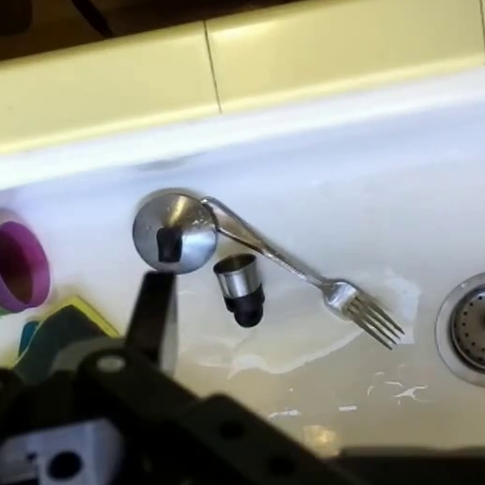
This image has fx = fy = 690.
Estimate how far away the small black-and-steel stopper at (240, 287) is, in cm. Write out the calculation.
Physical size ≈ 6.7 cm
Opposite edges: (233, 256), (249, 327)
Size in the image = √((249 - 233)² + (327 - 256)²) = 73 px
Depth = focal length × physical size / size in the image = 690 × 6.7 / 73 = 63.3 cm
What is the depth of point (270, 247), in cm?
61.3
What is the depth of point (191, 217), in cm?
60.0
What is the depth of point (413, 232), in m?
0.60
